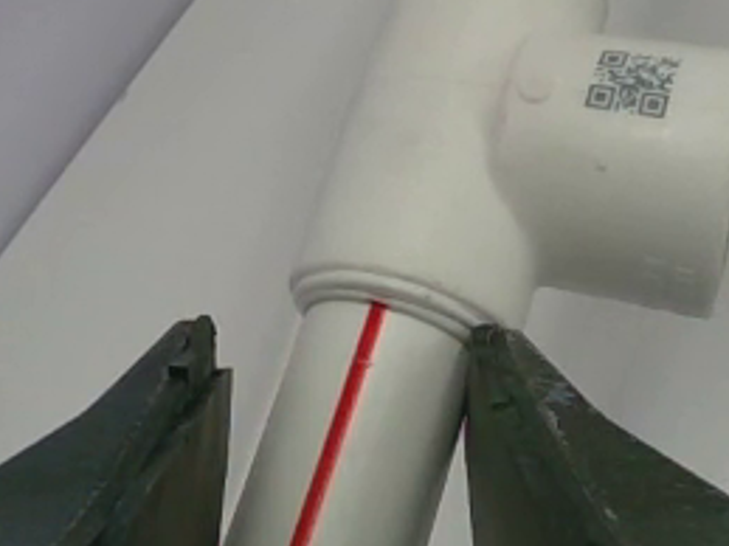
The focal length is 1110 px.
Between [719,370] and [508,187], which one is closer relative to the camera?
[508,187]

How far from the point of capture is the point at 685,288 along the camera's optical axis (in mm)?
145

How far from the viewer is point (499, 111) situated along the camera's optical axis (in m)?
0.14

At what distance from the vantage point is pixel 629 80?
0.462ft

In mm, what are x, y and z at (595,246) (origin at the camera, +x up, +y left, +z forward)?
(4, -30, 144)

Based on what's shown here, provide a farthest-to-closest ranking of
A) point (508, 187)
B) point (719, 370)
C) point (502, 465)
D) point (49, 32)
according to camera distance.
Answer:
point (49, 32), point (719, 370), point (508, 187), point (502, 465)

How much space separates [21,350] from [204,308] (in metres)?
0.11

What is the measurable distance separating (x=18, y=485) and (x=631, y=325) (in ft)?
1.44

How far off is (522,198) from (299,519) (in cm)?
4.8

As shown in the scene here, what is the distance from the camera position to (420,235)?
0.14 metres

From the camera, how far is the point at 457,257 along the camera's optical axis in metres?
0.14

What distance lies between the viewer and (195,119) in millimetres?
623

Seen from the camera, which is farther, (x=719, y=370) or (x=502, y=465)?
(x=719, y=370)

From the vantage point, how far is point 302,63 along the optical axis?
0.61 meters

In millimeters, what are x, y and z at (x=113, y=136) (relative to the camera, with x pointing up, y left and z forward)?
(79, 145, 636)

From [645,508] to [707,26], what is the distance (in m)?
0.51

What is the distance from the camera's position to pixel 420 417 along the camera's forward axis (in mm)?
135

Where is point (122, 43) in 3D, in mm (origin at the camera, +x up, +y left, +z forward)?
(143, 151, 682)

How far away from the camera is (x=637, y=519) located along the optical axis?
0.274 feet

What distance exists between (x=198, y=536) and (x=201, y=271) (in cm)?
46.9

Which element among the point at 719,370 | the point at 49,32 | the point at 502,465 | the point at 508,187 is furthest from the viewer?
the point at 49,32

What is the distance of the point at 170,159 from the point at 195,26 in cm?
8.9
